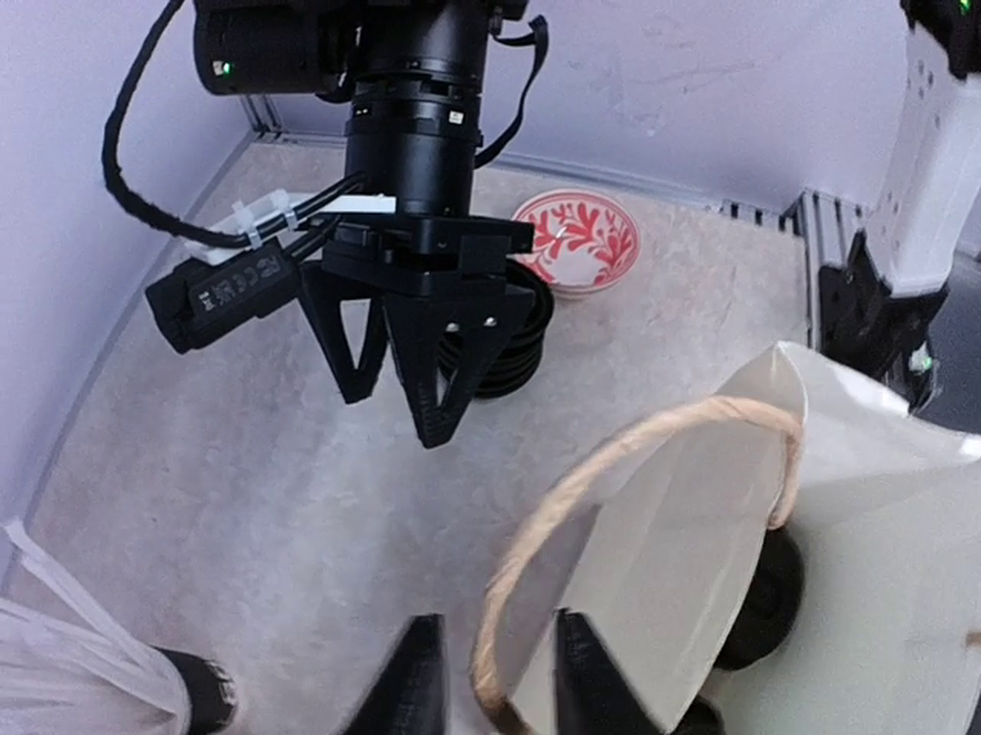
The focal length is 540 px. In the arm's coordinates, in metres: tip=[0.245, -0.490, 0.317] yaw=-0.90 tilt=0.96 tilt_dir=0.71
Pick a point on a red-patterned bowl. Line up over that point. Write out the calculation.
Red-patterned bowl: at (587, 241)
Spot straight below the gripper: (524, 641)
Offset right in the image ≈ 0.075 m
Offset up in the image ≈ 0.346 m
Image right, in the arm's axes = (cos(yaw), sin(yaw)) = (cos(-0.90), sin(-0.90)) = (0.622, -0.783)
Image up, in the arm's axes = (-sin(yaw), cos(yaw)) = (0.783, 0.622)
Move = offset right * image right + offset up * image up = 0.075 * (0.622, -0.783) + 0.346 * (0.783, 0.622) = (0.318, 0.156) m
Target = tip + move = (0.245, -0.490) + (0.318, 0.156) = (0.563, -0.334) m
Distance to move = sqrt(0.318^2 + 0.156^2) = 0.354 m
Lined up to begin with (within 0.02 m)? 0.354 >= 0.02, so no
